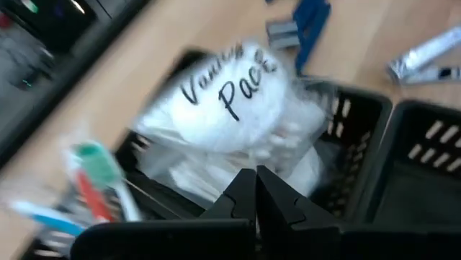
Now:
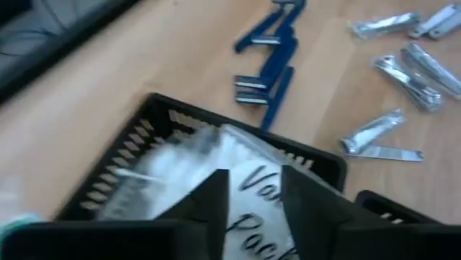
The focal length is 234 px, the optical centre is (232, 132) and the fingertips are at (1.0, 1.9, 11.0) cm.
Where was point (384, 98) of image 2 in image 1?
[449, 14]
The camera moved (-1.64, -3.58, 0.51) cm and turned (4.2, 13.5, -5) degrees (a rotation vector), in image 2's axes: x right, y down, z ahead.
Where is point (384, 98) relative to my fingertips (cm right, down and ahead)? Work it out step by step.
In image 1: (449, 14)
Lens distortion: small
With the camera's turn undone = (449, 14) rotated by (-4.2, -13.5, 5) degrees = (366, 65)
Shift in y = 65 − 98 = -33 px
Pixels from centre = 65 − 132 = -67 px
Depth = (focal length × move down − pixels from centre × move ahead) ÷ shift = (234 × (-3.58) − (-67) × 0.51) ÷ (-33) = (-837.72 − (-34.17)) ÷ (-33) = -803.55 ÷ (-33) = 24.3 cm
Right of the camera ≈ 15.9 cm
Down from the camera ≈ -3.6 cm
From the fingertips = (right, down, depth) − fingertips = (15.9, -3.6, 24.3) − (1.0, 1.9, 11.0) = (14.9, -5.5, 13.3) cm
Would closing now pinch that exact spot? no
